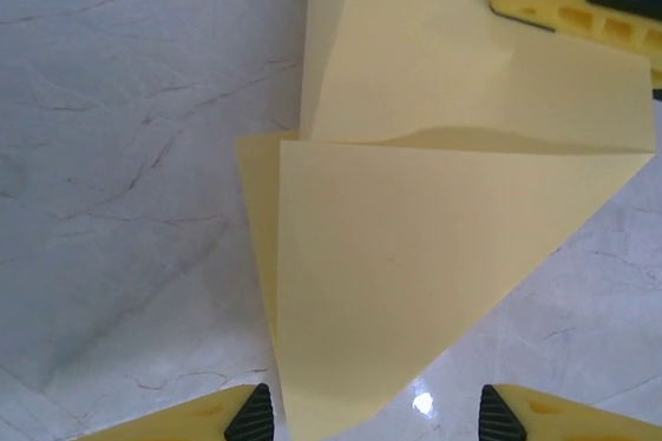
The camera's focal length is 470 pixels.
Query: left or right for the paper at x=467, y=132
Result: Right.
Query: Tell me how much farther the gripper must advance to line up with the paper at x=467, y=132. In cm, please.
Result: 6.5 cm.
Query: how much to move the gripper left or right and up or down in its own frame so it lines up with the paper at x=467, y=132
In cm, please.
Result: 2.7 cm right, 4.0 cm up.
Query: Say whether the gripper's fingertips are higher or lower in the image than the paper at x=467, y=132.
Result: Lower.
